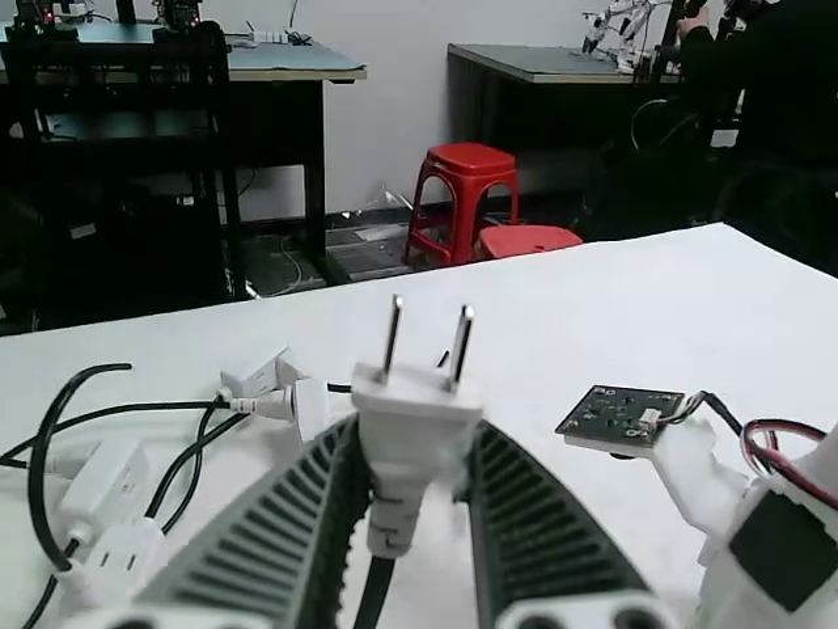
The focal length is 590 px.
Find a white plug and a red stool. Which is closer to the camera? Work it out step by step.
White plug: pixel (102, 497), depth: about 28.4 cm
Red stool: pixel (502, 241), depth: about 148.0 cm
Compare the depths: 28.4 < 148.0
Answer: white plug
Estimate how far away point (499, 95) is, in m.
2.267
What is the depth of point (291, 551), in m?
0.087
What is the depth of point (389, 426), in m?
0.114
